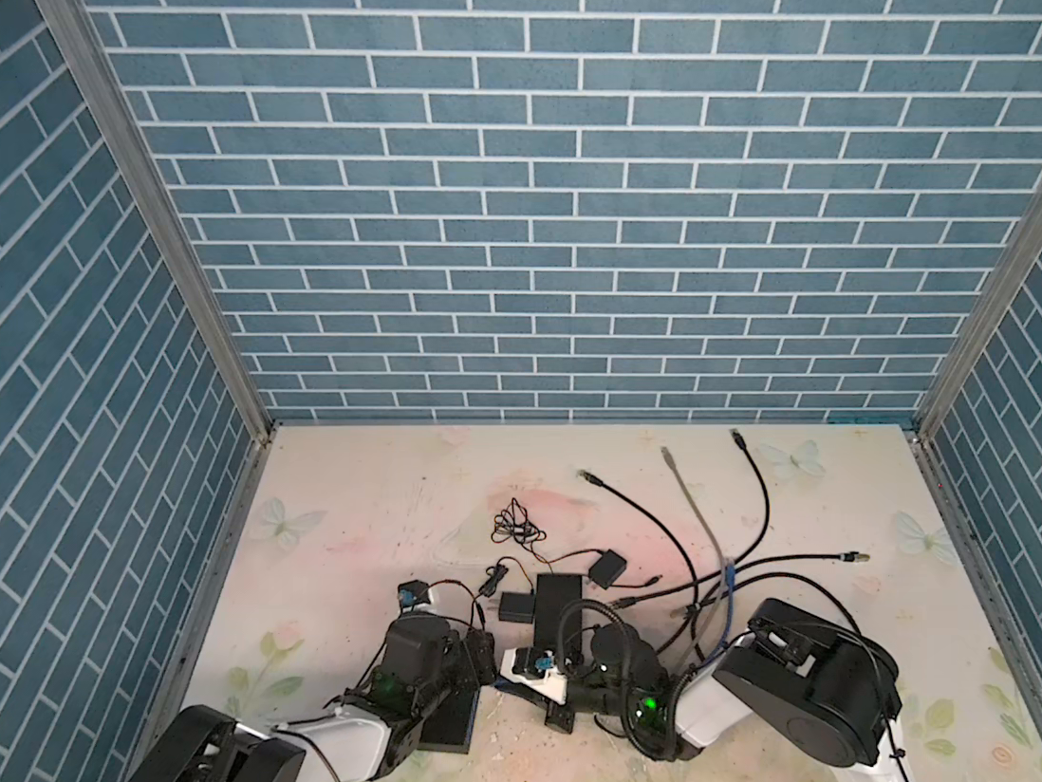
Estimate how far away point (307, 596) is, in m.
1.02
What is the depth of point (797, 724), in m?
0.56
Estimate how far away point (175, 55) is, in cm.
82.6
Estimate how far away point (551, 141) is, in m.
0.90
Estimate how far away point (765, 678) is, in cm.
56.8
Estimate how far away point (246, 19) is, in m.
0.79
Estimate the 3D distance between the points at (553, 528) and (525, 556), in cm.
7.6
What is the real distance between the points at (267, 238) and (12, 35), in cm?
33.0
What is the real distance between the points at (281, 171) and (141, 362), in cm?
31.4
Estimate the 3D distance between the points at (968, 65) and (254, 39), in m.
0.84
